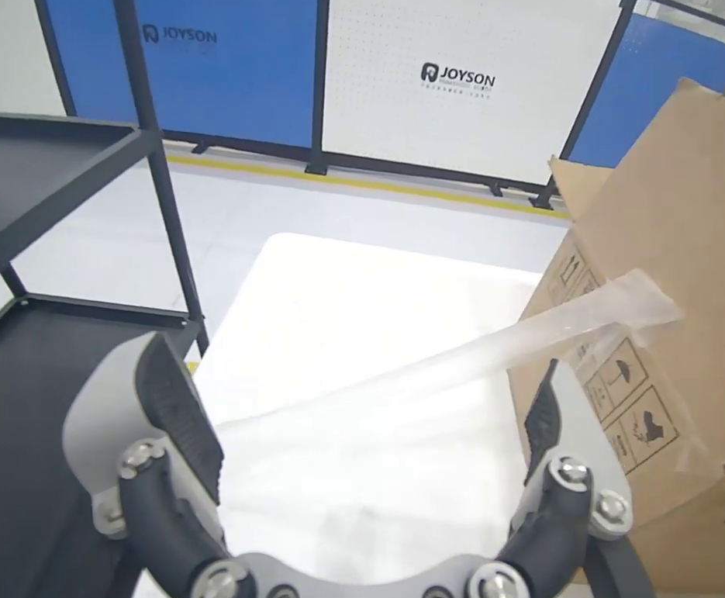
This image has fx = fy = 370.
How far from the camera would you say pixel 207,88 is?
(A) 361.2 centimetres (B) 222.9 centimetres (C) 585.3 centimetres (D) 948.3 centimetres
B
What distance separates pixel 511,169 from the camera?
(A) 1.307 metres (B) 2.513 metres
B
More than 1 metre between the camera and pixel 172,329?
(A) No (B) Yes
A
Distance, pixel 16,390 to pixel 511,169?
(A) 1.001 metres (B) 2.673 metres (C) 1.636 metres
B
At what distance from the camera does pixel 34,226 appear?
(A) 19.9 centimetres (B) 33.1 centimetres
B
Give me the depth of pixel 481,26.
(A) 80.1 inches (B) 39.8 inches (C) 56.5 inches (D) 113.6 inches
A
